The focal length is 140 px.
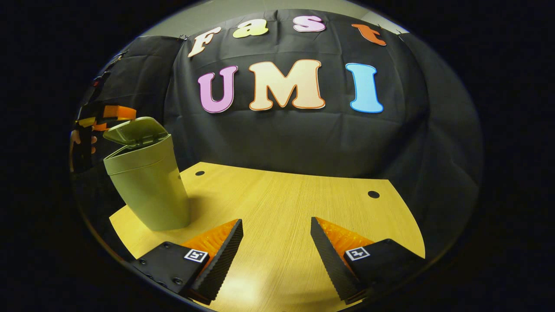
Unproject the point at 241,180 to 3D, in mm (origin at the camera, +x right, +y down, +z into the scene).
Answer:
(-141, 53, 613)

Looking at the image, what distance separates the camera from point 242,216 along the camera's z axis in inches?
15.68

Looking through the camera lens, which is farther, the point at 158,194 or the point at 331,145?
the point at 331,145

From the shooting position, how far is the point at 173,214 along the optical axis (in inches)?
11.89

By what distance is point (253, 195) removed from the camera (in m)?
0.505

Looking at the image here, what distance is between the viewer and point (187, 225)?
1.130ft

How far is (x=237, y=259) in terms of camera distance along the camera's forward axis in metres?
0.255

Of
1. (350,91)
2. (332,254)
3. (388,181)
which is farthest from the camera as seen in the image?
(388,181)

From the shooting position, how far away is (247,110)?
2.062 ft

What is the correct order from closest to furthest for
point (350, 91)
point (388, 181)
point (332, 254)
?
point (332, 254)
point (350, 91)
point (388, 181)

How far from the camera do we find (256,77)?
21.36 inches

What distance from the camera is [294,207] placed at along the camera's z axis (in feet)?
1.445

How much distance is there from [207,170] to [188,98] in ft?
1.779

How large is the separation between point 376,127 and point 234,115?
68.0 cm

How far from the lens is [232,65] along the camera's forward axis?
1.762 feet

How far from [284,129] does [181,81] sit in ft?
2.630

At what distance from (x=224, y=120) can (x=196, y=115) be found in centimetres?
21.9

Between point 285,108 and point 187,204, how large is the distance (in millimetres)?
584

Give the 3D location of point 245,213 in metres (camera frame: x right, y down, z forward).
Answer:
(-0.087, 0.153, 0.412)

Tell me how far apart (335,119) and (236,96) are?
0.485 metres

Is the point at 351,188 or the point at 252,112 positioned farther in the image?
the point at 252,112

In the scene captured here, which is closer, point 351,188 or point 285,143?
point 351,188

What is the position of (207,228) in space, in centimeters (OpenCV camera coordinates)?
(-19.1, 19.1, 34.3)
